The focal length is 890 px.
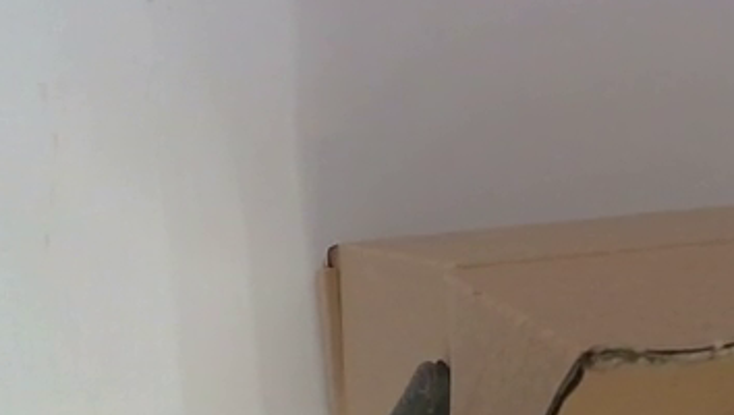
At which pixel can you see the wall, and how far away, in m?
[565,23], 0.384 m

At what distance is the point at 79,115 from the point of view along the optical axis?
0.358 meters

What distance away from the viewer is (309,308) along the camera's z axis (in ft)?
1.182

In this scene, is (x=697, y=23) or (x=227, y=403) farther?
(x=697, y=23)

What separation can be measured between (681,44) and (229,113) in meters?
0.198

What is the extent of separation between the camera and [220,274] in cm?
35.8

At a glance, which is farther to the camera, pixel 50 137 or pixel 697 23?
pixel 697 23

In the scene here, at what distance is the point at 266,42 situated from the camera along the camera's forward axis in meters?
0.368

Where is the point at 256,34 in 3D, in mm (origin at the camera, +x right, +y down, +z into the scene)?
(-42, -68, 368)

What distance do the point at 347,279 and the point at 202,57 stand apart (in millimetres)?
107

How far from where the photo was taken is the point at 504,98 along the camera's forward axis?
0.378m

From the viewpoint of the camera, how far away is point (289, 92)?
36.8cm

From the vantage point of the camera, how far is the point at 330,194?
0.366 m

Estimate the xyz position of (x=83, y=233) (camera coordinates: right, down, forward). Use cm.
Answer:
(-10.6, 1.1, 35.4)

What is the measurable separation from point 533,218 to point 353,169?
7.9 cm

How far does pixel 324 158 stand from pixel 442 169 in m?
0.049

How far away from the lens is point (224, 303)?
357 millimetres
